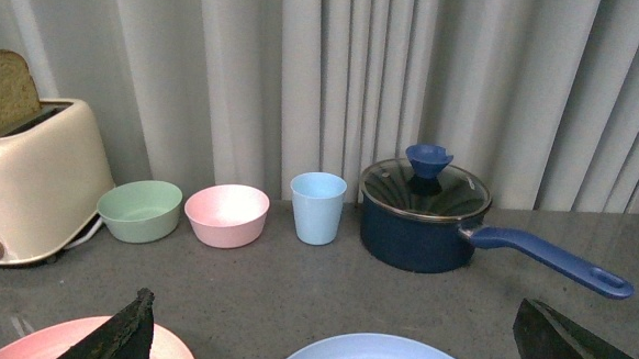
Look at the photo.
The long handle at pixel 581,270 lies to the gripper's right.
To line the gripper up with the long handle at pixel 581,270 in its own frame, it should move 10.4 inches to the right and 7.2 inches down.
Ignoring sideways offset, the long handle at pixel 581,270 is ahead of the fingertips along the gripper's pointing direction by 10.0 inches.
